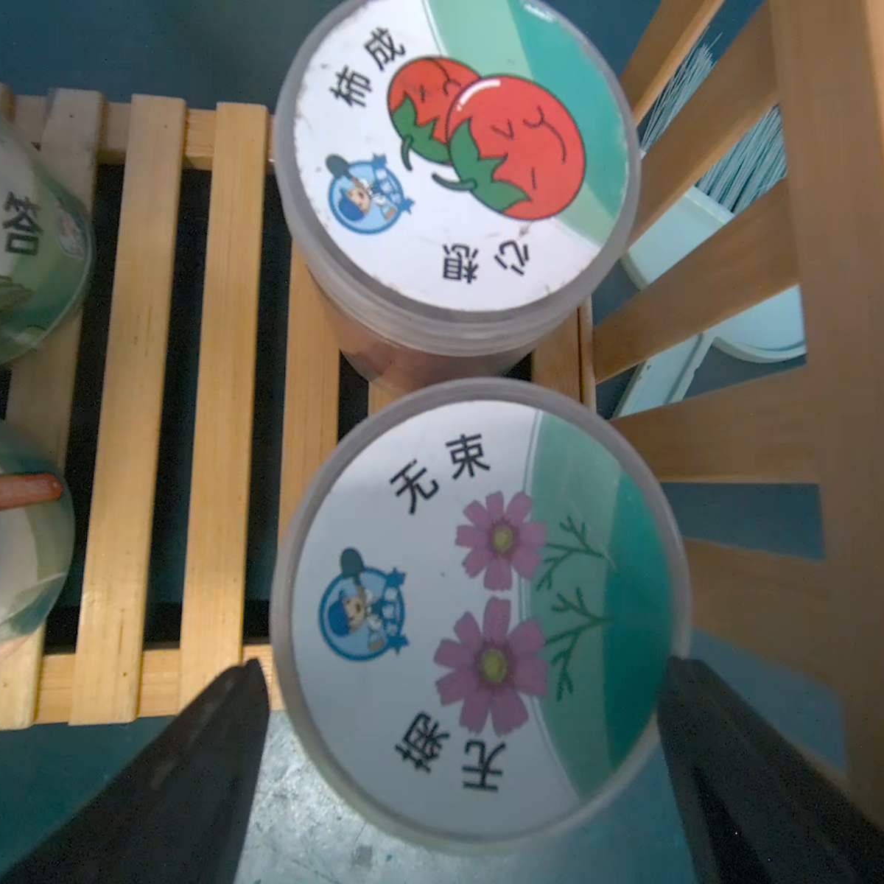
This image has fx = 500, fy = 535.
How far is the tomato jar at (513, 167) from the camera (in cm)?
11.4
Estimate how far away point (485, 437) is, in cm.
10.2
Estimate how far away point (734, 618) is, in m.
0.113
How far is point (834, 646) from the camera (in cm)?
8.6
